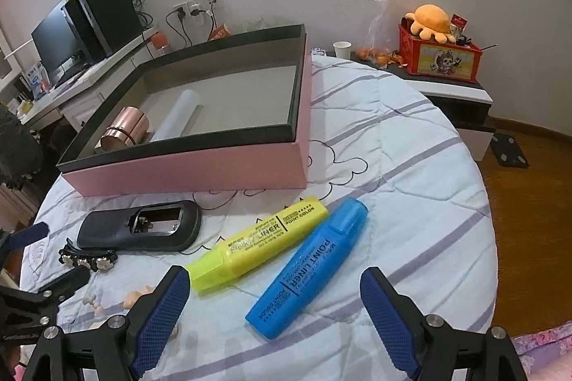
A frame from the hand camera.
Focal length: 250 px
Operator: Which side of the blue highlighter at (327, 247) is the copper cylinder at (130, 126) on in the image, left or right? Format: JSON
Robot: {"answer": "left"}
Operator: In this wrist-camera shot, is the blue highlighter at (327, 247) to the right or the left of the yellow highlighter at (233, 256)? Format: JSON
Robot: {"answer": "right"}
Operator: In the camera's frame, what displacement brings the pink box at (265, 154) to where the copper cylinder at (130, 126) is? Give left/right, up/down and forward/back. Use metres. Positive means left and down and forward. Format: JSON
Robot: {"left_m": 0.159, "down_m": -0.055, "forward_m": 0.079}
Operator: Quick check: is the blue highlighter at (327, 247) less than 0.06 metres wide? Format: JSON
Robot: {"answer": true}
